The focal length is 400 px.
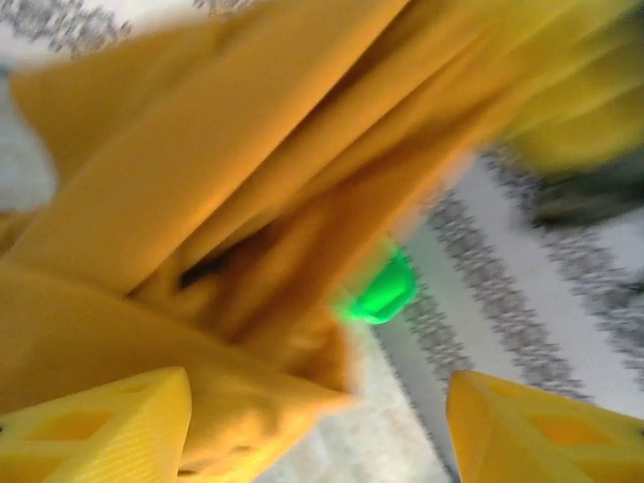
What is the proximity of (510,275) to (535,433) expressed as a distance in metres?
0.65

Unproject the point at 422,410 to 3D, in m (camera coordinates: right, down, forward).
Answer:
(0.199, 0.307, 0.732)

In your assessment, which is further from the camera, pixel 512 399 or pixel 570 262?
pixel 570 262

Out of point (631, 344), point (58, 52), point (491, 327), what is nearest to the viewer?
point (58, 52)

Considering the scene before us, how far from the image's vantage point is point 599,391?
1.910ft

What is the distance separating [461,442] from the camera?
3.43 inches

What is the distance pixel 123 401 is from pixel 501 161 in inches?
27.47

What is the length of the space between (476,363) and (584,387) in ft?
0.51

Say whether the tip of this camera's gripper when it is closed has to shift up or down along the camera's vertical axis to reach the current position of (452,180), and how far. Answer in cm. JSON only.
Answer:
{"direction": "up", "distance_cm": 14.8}

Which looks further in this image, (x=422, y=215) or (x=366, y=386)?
(x=422, y=215)

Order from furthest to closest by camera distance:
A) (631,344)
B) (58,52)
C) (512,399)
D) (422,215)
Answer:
(422,215)
(631,344)
(58,52)
(512,399)

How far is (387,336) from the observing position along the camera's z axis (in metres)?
0.77

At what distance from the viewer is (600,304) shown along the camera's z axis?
58.1 cm

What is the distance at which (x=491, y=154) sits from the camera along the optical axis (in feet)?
2.18

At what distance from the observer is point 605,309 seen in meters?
0.58

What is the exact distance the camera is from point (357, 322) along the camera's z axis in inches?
27.18

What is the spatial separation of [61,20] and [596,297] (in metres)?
0.79

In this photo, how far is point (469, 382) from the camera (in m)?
0.08

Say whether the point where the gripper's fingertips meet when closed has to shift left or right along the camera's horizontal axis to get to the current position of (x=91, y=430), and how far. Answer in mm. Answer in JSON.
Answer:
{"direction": "left", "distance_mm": 43}

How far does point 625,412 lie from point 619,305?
154 millimetres

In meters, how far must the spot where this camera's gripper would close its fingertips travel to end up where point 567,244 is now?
0.64

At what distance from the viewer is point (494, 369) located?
26.12 inches

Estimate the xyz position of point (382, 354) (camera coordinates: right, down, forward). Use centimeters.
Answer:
(11.9, 19.3, 69.6)

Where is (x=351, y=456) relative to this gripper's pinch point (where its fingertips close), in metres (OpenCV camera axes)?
(0.046, 0.236, 0.410)

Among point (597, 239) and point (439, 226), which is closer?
point (597, 239)

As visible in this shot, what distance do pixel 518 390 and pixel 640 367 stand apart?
651mm

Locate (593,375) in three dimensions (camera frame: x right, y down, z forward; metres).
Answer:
(0.416, 0.196, 0.586)
